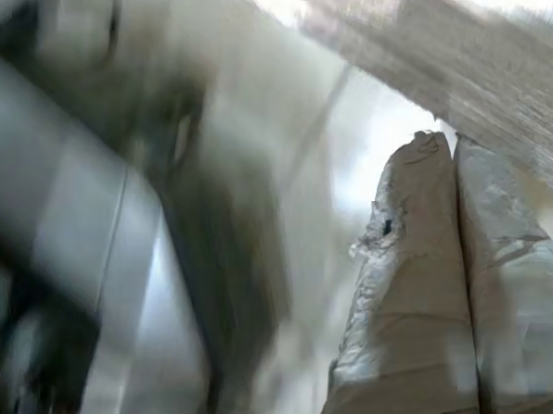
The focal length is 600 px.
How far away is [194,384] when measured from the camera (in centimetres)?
46.8

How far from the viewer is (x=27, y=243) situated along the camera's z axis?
1.484ft

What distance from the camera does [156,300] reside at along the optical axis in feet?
1.47

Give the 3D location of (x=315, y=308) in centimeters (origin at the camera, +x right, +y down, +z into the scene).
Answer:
(4.3, 10.7, 64.2)

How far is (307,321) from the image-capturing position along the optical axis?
25.51 inches

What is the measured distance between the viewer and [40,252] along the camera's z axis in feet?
1.48

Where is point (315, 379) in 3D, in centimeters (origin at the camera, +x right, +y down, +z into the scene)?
(4.4, 18.8, 66.4)

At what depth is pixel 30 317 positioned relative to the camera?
0.46 meters

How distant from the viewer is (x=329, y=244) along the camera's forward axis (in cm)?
62.1

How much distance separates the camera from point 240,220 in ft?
2.12

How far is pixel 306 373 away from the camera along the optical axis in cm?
66.2

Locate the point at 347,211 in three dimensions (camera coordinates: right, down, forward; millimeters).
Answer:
(74, 4, 614)
